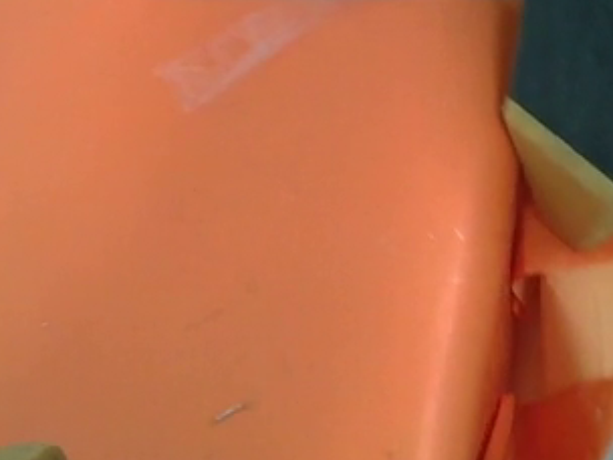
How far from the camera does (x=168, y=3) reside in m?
0.225

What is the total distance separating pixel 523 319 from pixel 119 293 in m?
0.094

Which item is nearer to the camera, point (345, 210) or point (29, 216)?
point (345, 210)

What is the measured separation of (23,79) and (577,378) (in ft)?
0.551

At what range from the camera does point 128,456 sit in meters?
0.173

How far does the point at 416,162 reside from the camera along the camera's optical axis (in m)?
0.178

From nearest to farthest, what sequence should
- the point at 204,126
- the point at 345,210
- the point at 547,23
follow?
the point at 547,23
the point at 345,210
the point at 204,126

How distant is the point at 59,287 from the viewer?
196 mm

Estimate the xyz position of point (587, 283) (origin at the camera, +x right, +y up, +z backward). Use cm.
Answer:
(6.4, -1.2, -17.2)

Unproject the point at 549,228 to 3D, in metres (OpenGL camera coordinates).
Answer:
(0.057, 0.000, -0.180)

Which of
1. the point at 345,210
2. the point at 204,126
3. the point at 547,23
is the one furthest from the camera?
the point at 204,126

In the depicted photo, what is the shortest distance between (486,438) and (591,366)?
29 mm

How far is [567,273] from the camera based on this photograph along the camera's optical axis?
0.174 metres

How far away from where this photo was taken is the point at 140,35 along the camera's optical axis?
0.731 feet

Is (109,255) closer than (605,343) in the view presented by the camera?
No

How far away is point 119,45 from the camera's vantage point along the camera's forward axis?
0.734 feet

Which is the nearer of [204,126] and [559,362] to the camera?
[559,362]

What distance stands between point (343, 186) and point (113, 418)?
0.231ft

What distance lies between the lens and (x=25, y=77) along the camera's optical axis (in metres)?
0.229

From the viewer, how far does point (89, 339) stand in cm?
18.8

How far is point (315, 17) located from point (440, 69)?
0.040 metres

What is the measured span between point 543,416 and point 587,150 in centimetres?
6.6

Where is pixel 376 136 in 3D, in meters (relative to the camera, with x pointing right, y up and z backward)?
(0.017, 0.022, -0.185)
